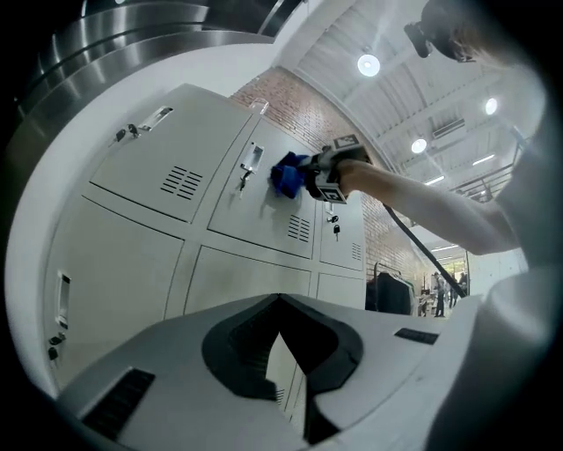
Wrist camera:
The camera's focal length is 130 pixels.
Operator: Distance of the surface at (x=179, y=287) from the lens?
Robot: 6.8 inches
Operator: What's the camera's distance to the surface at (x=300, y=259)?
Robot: 12.5 inches
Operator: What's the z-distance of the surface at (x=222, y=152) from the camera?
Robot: 11.0 inches
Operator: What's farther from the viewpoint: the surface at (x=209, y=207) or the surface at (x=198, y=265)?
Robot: the surface at (x=209, y=207)
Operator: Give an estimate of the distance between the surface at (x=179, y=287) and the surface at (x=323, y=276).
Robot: 13.1 inches
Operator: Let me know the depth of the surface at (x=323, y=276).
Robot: 13.6 inches
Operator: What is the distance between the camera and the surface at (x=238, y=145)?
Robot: 12.3 inches
